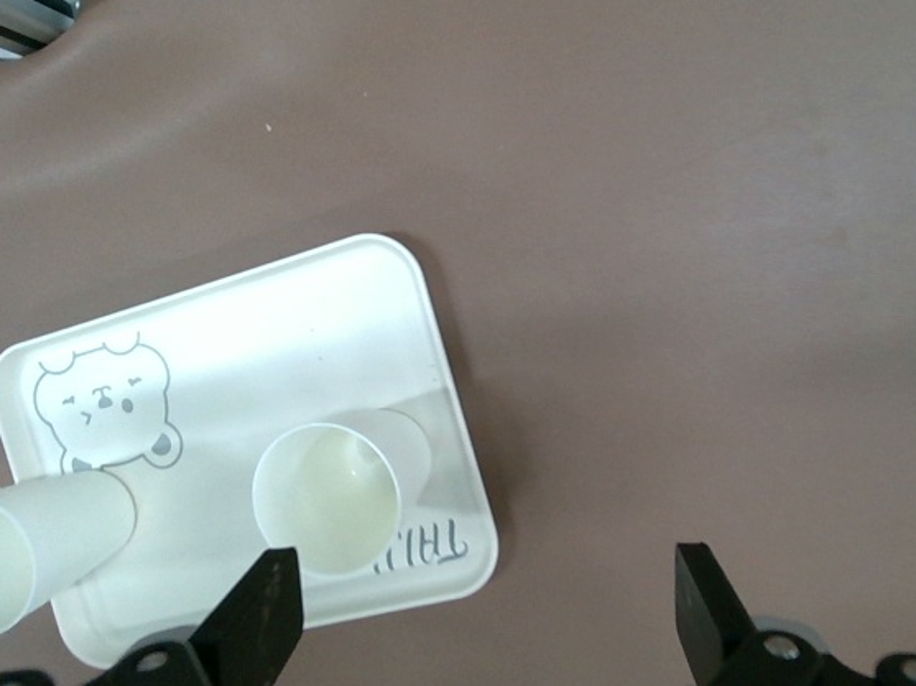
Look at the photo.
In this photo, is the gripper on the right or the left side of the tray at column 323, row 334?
right
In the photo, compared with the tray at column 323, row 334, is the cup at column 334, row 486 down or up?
down
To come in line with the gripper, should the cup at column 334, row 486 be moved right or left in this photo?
right
